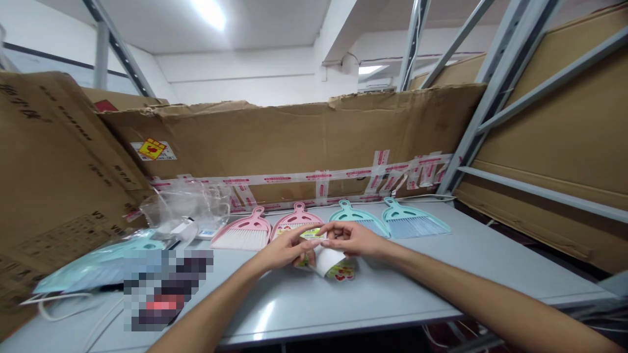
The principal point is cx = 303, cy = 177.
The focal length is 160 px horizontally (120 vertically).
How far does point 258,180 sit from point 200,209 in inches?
8.36

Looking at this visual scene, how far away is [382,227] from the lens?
0.472m

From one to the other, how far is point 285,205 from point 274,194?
0.292 feet

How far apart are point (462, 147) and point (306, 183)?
526 mm

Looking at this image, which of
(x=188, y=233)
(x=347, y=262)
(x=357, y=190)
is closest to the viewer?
(x=347, y=262)

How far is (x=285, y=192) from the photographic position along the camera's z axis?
555 millimetres

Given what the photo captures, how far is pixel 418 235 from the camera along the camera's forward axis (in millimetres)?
437

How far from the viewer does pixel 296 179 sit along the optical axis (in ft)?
1.649

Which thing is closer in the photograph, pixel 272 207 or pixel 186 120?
pixel 186 120

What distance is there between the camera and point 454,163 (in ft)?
1.763

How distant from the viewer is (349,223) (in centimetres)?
34.6

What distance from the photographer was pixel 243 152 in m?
0.444

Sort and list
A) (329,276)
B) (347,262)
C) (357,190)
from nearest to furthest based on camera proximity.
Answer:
1. (329,276)
2. (347,262)
3. (357,190)

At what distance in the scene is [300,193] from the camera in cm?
57.4

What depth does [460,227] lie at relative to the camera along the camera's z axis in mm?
455

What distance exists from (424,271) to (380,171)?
1.146 ft

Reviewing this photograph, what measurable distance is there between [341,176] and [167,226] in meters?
0.595

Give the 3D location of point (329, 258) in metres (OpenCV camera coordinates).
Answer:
(0.052, 0.217, 0.315)

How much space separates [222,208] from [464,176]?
2.782 feet

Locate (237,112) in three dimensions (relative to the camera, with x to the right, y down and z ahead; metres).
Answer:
(-0.164, -0.210, 0.382)

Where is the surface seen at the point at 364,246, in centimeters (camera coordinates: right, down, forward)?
(11.8, 17.8, 30.4)

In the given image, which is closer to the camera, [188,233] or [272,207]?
[188,233]
